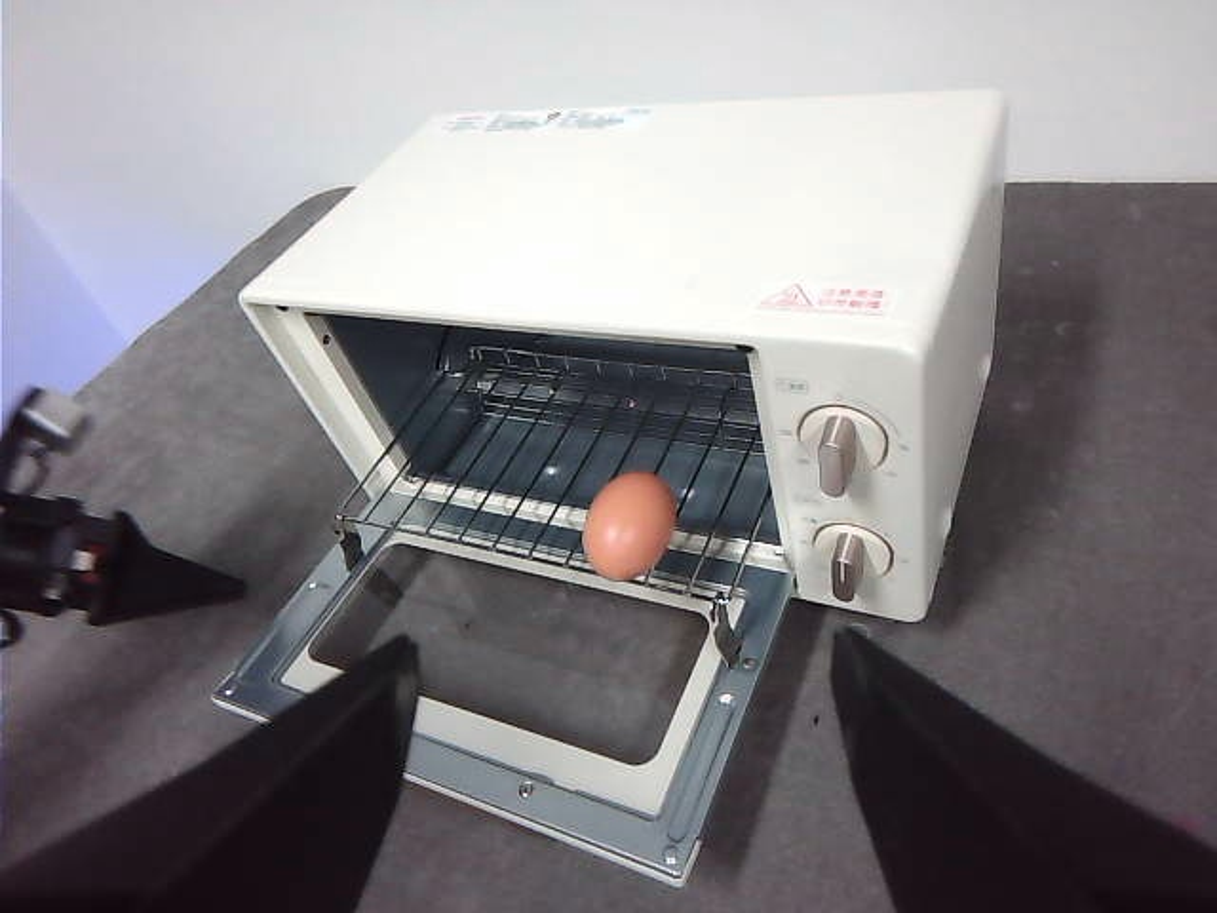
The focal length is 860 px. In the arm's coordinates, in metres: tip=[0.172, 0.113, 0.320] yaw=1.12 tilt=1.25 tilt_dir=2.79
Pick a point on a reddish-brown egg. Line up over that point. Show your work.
Reddish-brown egg: at (632, 524)
Where the gripper would land: below the picture
Error right in the picture ≈ -0.051 m
Error up in the picture ≈ 0.225 m
Picture right, in the arm's axes = (cos(yaw), sin(yaw)) = (cos(1.12), sin(1.12)) = (0.436, 0.900)
Picture up, in the arm's axes = (-sin(yaw), cos(yaw)) = (-0.900, 0.436)
Move = error right * picture right + error up * picture up = -0.051 * (0.436, 0.900) + 0.225 * (-0.900, 0.436) = (-0.225, 0.052) m
Target = tip + move = (0.172, 0.113) + (-0.225, 0.052) = (-0.053, 0.165) m
Length of the move = sqrt((-0.225)^2 + 0.052^2) = 0.231 m
Lined up to begin with (within 0.02 m)? 0.231 >= 0.02, so no
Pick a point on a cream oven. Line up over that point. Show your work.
Cream oven: at (721, 208)
Where the gripper would land: below the picture
Error right in the picture ≈ 0.024 m
Error up in the picture ≈ 0.311 m
Picture right, in the arm's axes = (cos(yaw), sin(yaw)) = (cos(1.12), sin(1.12)) = (0.436, 0.900)
Picture up, in the arm's axes = (-sin(yaw), cos(yaw)) = (-0.900, 0.436)
Move = error right * picture right + error up * picture up = 0.024 * (0.436, 0.900) + 0.311 * (-0.900, 0.436) = (-0.269, 0.157) m
Target = tip + move = (0.172, 0.113) + (-0.269, 0.157) = (-0.097, 0.270) m
Length of the move = sqrt((-0.269)^2 + 0.157^2) = 0.311 m
Lined up to begin with (within 0.02 m)? 0.311 >= 0.02, so no
